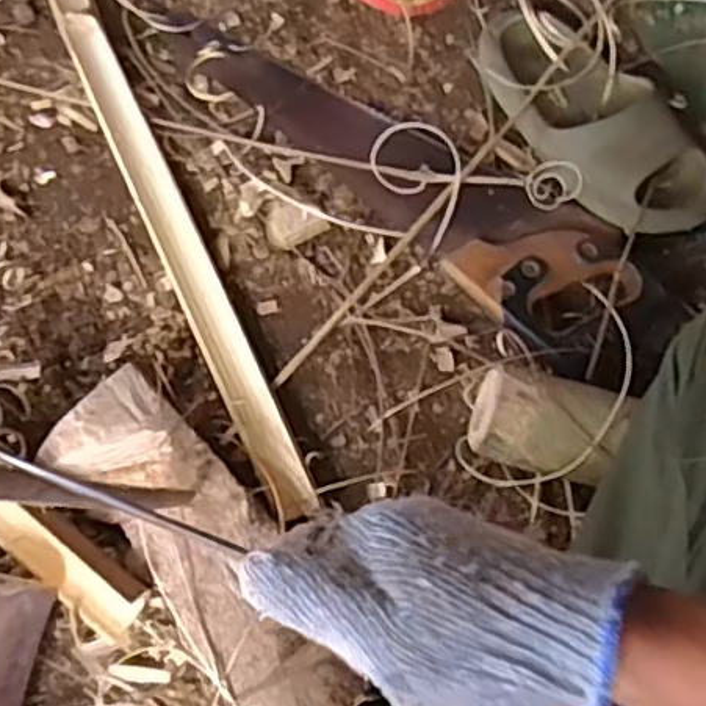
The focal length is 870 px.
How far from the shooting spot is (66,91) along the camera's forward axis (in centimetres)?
76.9

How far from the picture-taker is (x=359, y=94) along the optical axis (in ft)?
2.53

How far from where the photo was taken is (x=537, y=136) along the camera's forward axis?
738 mm

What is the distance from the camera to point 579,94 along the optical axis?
745mm

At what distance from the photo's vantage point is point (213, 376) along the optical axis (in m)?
0.70

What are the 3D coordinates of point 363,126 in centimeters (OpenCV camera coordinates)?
(0.9, -19.9, 75.7)

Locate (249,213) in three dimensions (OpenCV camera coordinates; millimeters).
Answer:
(-89, -119, 739)

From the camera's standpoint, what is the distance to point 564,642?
1.034ft

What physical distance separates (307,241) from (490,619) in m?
0.47

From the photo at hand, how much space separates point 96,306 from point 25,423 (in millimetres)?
111

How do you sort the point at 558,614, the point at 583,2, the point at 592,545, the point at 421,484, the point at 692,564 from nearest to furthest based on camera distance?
the point at 558,614, the point at 692,564, the point at 592,545, the point at 421,484, the point at 583,2

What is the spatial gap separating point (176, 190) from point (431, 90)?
0.24m

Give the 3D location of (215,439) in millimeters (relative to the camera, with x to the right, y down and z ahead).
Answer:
(-109, 68, 693)

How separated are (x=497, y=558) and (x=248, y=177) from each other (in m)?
0.49

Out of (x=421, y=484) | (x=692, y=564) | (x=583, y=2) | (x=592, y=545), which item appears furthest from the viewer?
(x=583, y=2)

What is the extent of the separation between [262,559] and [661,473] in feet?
1.01

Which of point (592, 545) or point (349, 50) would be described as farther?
point (349, 50)

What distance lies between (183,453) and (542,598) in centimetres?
39.2

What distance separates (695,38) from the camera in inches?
30.10

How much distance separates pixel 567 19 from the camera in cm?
77.5

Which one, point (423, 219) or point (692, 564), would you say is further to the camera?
point (423, 219)

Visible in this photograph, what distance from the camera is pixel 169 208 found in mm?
727

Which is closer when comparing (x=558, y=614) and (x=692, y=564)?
(x=558, y=614)
